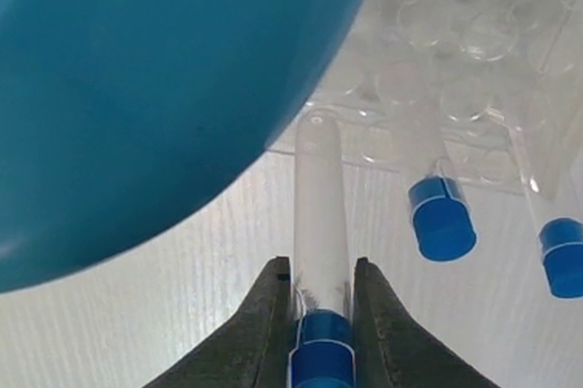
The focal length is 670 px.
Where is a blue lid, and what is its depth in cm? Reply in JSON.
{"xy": [443, 218], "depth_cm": 14.4}
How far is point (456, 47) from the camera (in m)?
0.211
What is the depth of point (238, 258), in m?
0.256
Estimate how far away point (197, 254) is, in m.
0.253
